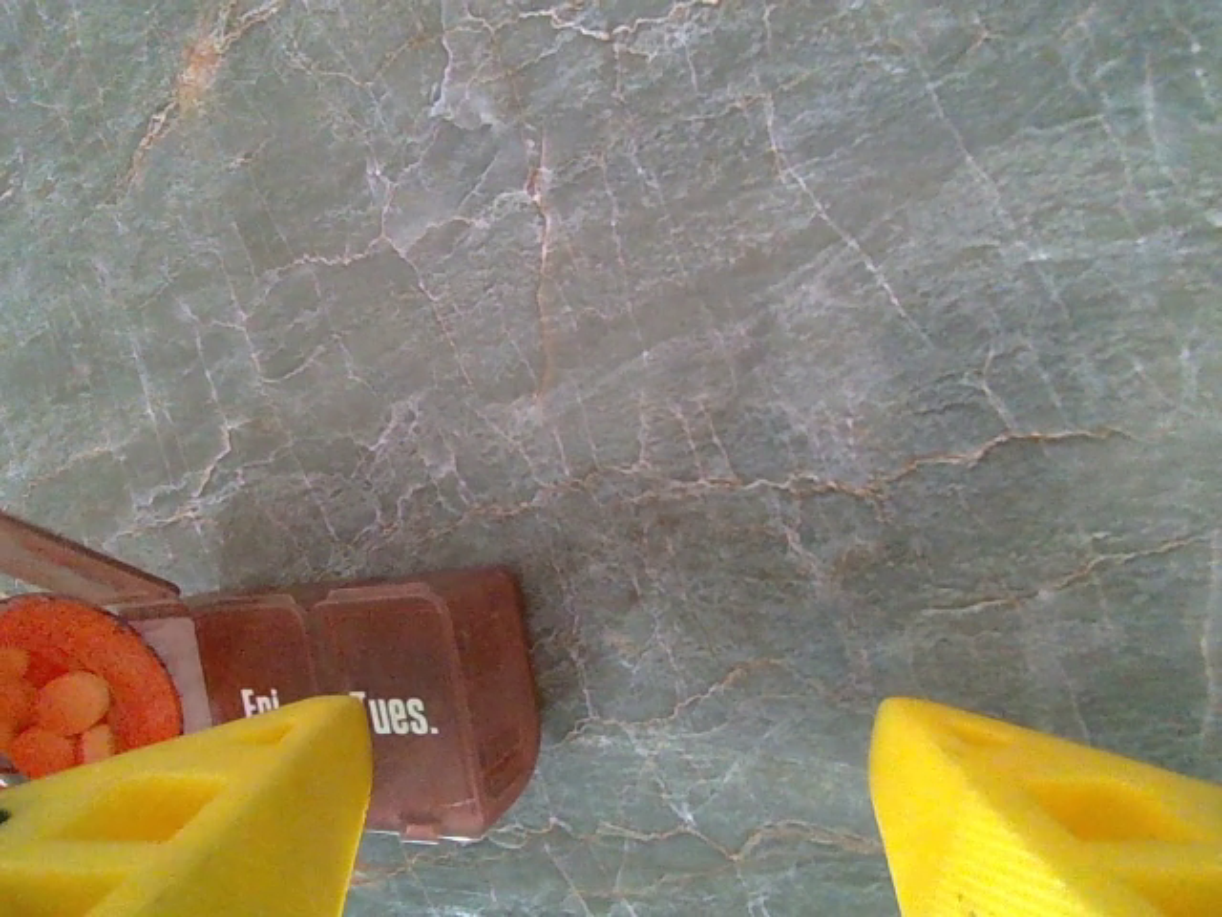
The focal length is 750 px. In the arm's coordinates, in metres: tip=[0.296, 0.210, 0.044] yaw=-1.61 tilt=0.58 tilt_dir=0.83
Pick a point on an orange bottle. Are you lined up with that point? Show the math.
Orange bottle: pixel (58, 688)
Going straight down, the gripper lands at: (698, 660)
Offset right in the image: about -0.091 m
Offset up in the image: about -0.005 m
Image right, in the arm's axes = (cos(yaw), sin(yaw)) = (cos(-1.61), sin(-1.61)) = (-0.039, -0.999)
Image up, in the arm's axes = (-sin(yaw), cos(yaw)) = (0.999, -0.039)
Move = offset right * image right + offset up * image up = -0.091 * (-0.039, -0.999) + (-0.005) * (0.999, -0.039) = (-0.001, 0.091) m
Goal = tip + move = (0.296, 0.210) + (-0.001, 0.091) = (0.295, 0.301) m
Length of the move = sqrt((-0.001)^2 + 0.091^2) = 0.091 m
Lined up (within 0.02 m)? 0.091 >= 0.02, so no
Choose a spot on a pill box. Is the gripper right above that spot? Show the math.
Pill box: pixel (424, 650)
Going straight down, the gripper lands at: (698, 660)
Offset right in the image: about -0.034 m
Offset up in the image: about 0.004 m
Image right, in the arm's axes = (cos(yaw), sin(yaw)) = (cos(-1.61), sin(-1.61)) = (-0.039, -0.999)
Image up, in the arm's axes = (-sin(yaw), cos(yaw)) = (0.999, -0.039)
Move = offset right * image right + offset up * image up = -0.034 * (-0.039, -0.999) + 0.004 * (0.999, -0.039) = (0.005, 0.034) m
Goal = tip + move = (0.296, 0.210) + (0.005, 0.034) = (0.301, 0.244) m
Length of the move = sqrt(0.005^2 + 0.034^2) = 0.034 m
Lined up (within 0.02 m)? 0.034 >= 0.02, so no
